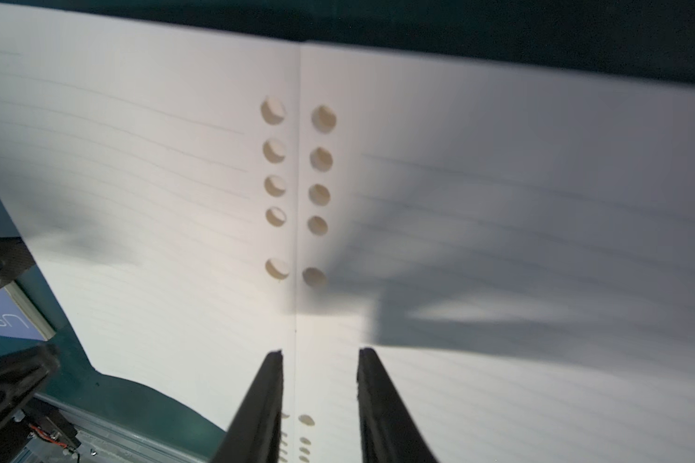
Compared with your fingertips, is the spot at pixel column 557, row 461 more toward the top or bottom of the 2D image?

bottom

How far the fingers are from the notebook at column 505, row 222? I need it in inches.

2.7 inches

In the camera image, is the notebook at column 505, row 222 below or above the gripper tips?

above

